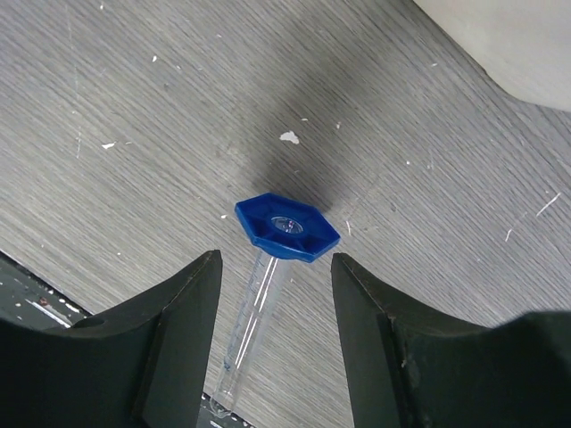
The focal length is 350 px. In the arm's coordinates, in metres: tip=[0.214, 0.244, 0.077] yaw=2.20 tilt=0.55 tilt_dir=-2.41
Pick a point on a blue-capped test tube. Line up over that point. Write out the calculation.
Blue-capped test tube: pixel (288, 227)
Going straight down, the gripper lands at: (279, 239)
Offset right in the image ≈ 0.004 m
Offset up in the image ≈ 0.001 m
Image right, in the arm's axes = (cos(yaw), sin(yaw)) = (cos(2.20), sin(2.20)) = (-0.589, 0.808)
Image up, in the arm's axes = (-sin(yaw), cos(yaw)) = (-0.808, -0.589)
Move = offset right × image right + offset up × image up = 0.004 × (-0.589, 0.808) + 0.001 × (-0.808, -0.589) = (-0.003, 0.003) m
Goal = tip + move = (0.214, 0.244) + (-0.003, 0.003) = (0.211, 0.247) m
Length of the move = √((-0.003)² + 0.003²) = 0.004 m
Already lined up (within 0.02 m)? 0.004 < 0.02, so yes
